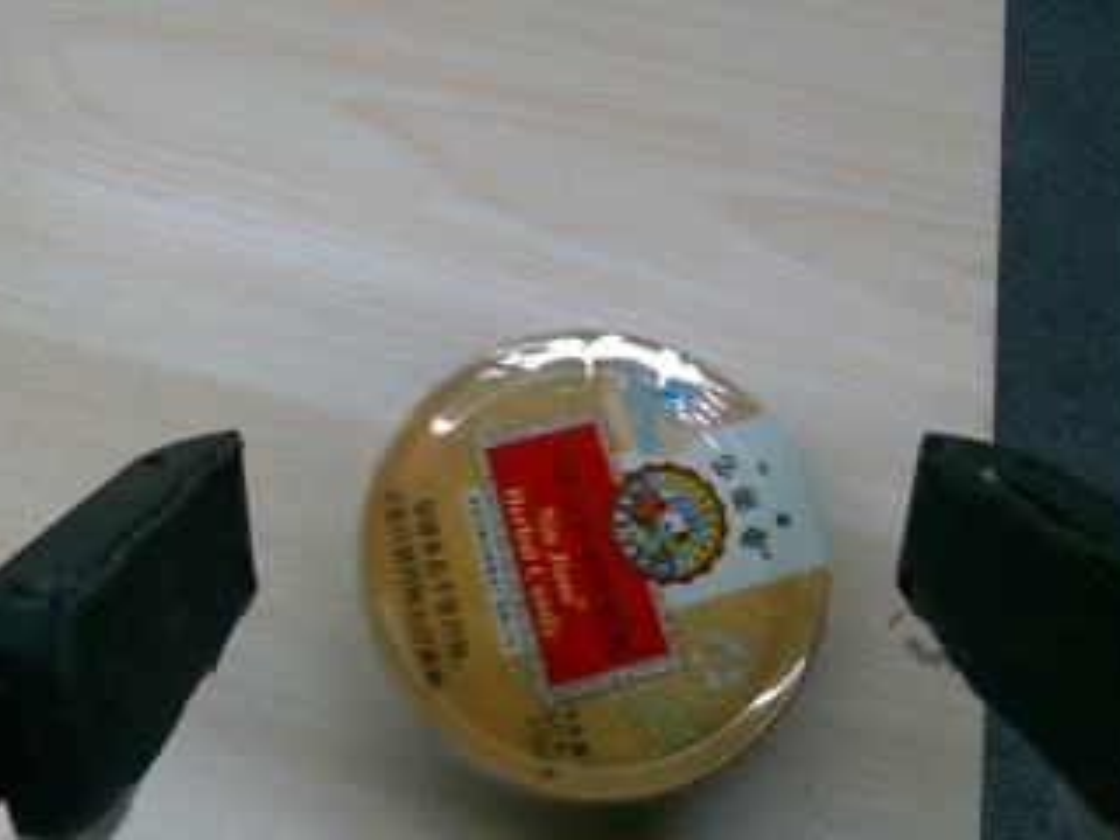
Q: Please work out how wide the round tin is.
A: 6.8 centimetres.
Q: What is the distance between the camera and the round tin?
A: 11.2 centimetres.
